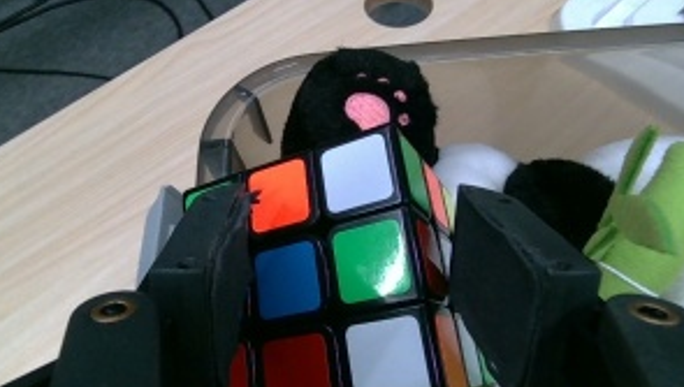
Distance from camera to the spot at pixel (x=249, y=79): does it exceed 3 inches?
Yes.
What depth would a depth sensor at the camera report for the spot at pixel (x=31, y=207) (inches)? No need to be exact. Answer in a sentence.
The image puts the spot at pixel (x=31, y=207) at a depth of 12 inches.
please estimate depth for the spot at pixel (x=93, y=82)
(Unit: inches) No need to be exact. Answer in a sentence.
Relative to the camera, the spot at pixel (x=93, y=82) sits at a depth of 47 inches.
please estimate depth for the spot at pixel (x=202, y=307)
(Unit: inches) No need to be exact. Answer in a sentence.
The distance between the camera and the spot at pixel (x=202, y=307) comes out to 3 inches.
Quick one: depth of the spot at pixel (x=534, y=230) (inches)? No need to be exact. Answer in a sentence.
In this image, the depth of the spot at pixel (x=534, y=230) is roughly 3 inches.
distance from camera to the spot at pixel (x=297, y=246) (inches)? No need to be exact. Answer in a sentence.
The spot at pixel (x=297, y=246) lies at roughly 4 inches from the camera.
